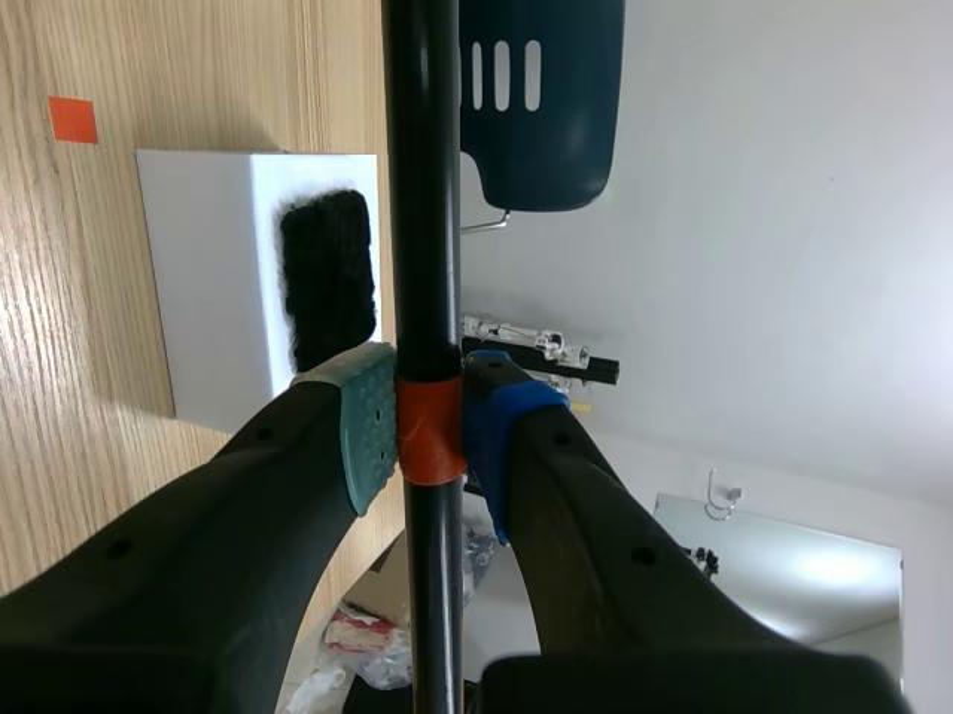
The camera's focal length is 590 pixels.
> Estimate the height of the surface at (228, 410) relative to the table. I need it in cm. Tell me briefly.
It's 4.7 centimetres up.
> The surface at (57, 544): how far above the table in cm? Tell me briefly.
It's 0.0 centimetres up.
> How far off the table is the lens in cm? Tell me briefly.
The camera is at 28.5 centimetres.
